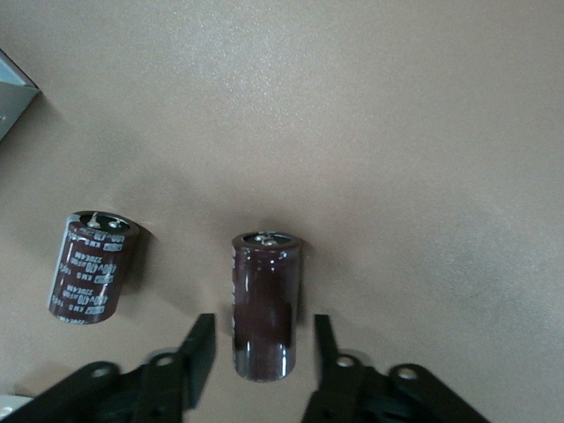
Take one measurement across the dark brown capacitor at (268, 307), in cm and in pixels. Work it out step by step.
Actual size ≈ 2.7 cm
Edge pixels: (233, 307), (296, 307)
Size in pixels = 296 − 233 = 63 px
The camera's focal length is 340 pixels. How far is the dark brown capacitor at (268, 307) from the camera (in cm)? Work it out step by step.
Depth = focal length × actual size ÷ size in pixels = 340 × 2.7 ÷ 63 = 14.6 cm
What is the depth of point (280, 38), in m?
0.148
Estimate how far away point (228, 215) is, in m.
0.165
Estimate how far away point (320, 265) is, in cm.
16.5
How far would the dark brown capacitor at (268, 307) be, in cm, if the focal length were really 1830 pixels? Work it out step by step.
Depth = focal length × actual size ÷ size in pixels = 1830 × 2.7 ÷ 63 = 78.4 cm
